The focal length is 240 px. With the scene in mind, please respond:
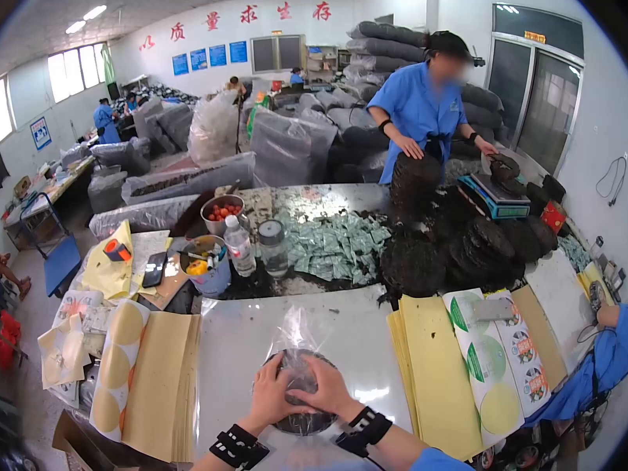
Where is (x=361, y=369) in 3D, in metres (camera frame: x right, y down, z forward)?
(0.130, 0.354, 0.561)

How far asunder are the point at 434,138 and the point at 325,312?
98.5 centimetres

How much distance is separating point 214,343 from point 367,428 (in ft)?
1.394

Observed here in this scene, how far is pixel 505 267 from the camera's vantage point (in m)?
0.631

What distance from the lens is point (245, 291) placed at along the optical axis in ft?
2.220

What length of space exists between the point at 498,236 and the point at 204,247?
3.219ft

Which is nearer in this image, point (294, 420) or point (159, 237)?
point (294, 420)

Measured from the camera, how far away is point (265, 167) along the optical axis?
71.50 inches

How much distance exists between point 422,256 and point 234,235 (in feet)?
1.843

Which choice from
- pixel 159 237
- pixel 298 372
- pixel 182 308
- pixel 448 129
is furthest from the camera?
pixel 448 129

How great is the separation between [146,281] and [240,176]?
0.602 meters

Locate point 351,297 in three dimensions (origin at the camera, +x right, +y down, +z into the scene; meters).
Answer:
(0.110, 0.178, 0.673)

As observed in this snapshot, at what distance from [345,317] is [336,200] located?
1.806ft

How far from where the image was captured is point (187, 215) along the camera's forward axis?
2.619 ft

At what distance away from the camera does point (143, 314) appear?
1.710ft

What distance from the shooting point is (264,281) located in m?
0.706

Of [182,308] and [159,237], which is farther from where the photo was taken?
[159,237]

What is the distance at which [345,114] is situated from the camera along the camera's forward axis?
74.29 inches

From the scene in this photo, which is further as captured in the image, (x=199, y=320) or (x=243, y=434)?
(x=199, y=320)

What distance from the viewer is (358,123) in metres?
1.685

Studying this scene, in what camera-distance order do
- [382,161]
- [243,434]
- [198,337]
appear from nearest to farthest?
[243,434], [198,337], [382,161]

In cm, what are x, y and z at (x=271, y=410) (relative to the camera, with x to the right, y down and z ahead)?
(-7.5, 32.0, 35.3)

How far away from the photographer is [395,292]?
2.197ft
